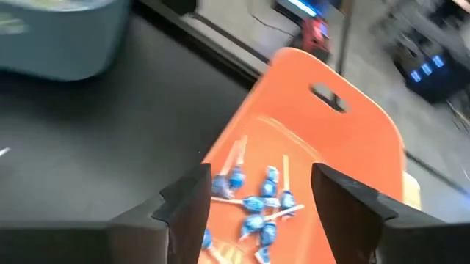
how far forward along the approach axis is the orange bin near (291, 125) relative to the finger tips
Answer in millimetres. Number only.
246
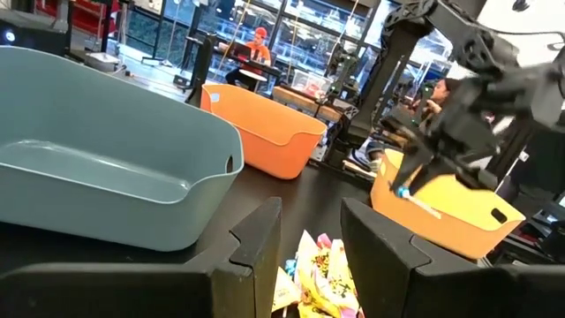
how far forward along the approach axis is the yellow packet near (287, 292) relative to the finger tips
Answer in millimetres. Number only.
140
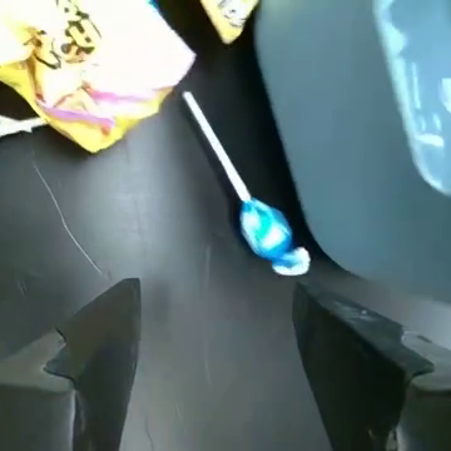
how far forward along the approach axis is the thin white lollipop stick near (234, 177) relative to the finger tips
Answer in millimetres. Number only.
74
